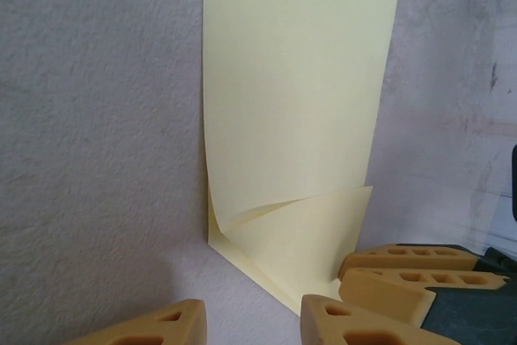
Query: How much reach is still needed along the approach axis to get level with the paper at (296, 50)? Tell me briefly.
Result: Around 5 cm forward.
Query: in gripper frame, up/down to the paper? Tell me briefly.
Result: A correction of 6 cm up.
Query: left or right of the jaws: the paper
Tell me briefly.
Result: I'd say right.
